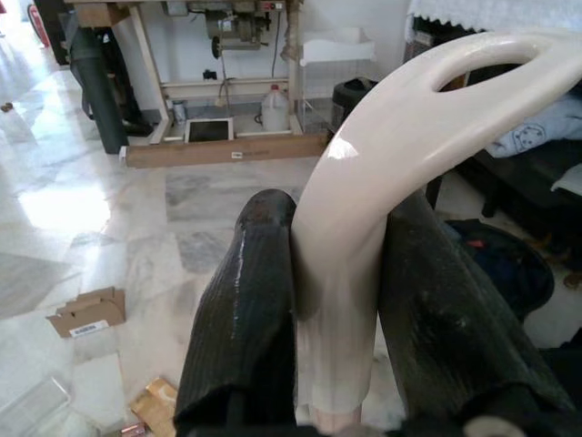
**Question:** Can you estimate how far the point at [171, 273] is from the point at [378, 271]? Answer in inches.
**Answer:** About 46.1 in.

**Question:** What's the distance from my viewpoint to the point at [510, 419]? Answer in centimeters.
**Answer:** About 7.3 cm.

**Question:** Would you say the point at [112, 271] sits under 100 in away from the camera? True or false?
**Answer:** True.

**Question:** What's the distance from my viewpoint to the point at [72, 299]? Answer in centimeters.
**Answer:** About 107.8 cm.

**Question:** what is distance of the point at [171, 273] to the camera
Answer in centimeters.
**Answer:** About 116.4 cm.

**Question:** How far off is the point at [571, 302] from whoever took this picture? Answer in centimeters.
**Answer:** About 105.6 cm.

